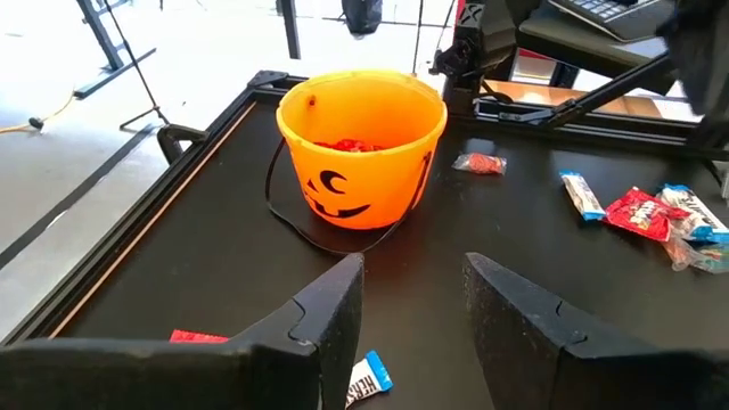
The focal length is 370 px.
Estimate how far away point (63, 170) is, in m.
1.836
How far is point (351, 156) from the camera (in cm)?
33.2
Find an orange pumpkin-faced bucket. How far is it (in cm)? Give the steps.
Location: (376, 107)
Endpoints: (361, 71), (361, 228)
Apparent size = 228 - 71 = 157 px
Actual size ≈ 19.3 cm
Depth = focal length * actual size / apparent size = 370 * 19.3 / 157 = 45.5 cm
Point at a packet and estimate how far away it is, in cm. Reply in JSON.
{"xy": [586, 203], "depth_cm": 45.8}
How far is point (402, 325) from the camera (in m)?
0.362
